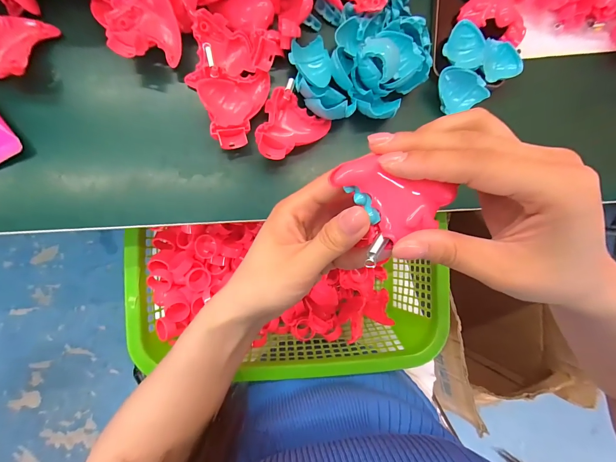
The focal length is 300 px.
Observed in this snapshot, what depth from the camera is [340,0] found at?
274 mm

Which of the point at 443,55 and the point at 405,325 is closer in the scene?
the point at 443,55

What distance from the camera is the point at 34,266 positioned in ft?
3.09

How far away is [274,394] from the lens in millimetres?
287

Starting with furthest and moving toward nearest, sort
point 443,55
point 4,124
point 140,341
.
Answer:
point 140,341
point 443,55
point 4,124

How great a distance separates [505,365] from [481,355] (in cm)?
7.7

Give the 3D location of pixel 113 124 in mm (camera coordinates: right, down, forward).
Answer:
(-183, -100, 278)

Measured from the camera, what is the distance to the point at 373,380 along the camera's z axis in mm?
331

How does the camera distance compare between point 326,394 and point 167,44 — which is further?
point 326,394

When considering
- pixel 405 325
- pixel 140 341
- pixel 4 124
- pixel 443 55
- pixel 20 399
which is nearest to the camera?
pixel 4 124

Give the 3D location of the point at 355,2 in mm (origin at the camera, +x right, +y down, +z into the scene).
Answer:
(44, -211, 273)

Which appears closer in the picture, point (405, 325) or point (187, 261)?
point (187, 261)

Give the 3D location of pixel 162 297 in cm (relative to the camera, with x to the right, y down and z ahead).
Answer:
(-16.0, 7.3, 32.6)

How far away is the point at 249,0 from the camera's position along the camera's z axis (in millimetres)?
249

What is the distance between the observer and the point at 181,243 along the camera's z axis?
1.051 ft

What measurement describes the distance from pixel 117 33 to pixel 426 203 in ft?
0.86

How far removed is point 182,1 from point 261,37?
0.07 m

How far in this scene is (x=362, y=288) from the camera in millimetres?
399

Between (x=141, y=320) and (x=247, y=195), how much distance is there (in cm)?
17.8

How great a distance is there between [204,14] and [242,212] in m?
0.16

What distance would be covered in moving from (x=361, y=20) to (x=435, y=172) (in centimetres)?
21.2

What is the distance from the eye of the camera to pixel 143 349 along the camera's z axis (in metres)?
0.31

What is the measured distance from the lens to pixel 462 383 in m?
0.56
